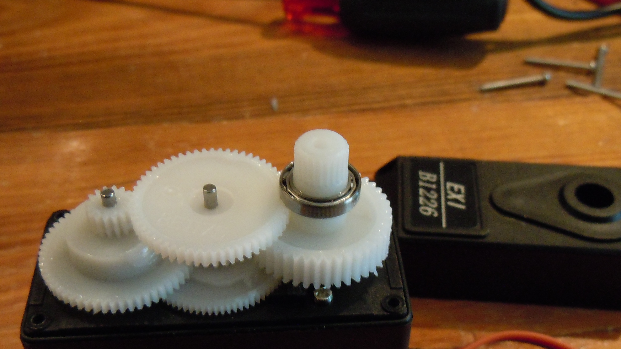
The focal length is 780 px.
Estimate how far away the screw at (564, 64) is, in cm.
23.3
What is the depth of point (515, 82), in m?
0.225
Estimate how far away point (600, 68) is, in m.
0.231
